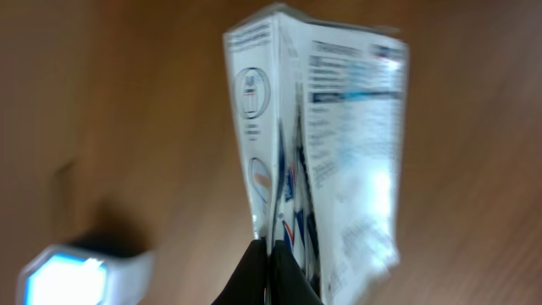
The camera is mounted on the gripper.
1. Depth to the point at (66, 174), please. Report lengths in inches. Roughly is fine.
16 in
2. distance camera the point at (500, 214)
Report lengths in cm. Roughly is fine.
26 cm
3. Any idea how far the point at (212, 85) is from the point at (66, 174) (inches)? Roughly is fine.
11 in
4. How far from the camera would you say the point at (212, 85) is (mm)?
336 mm
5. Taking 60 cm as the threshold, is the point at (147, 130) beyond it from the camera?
no
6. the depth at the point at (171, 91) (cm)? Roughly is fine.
35 cm
